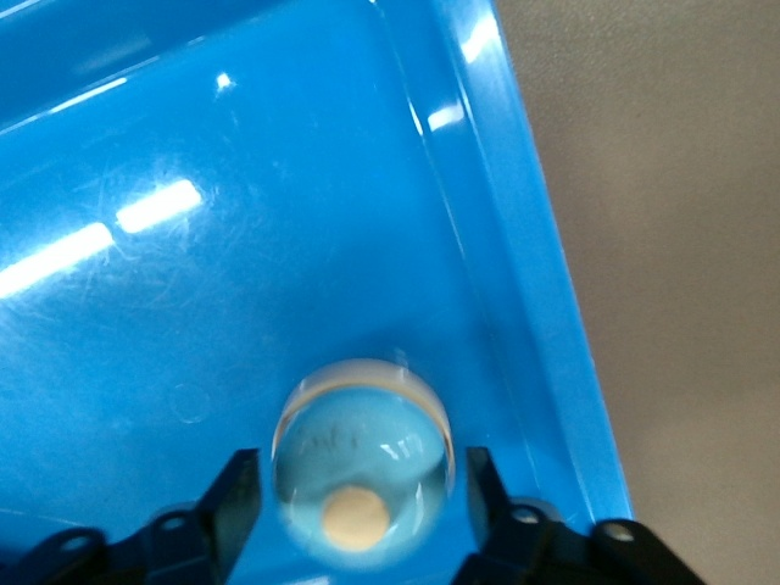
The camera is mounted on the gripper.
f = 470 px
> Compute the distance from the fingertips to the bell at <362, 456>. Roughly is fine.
1 inch
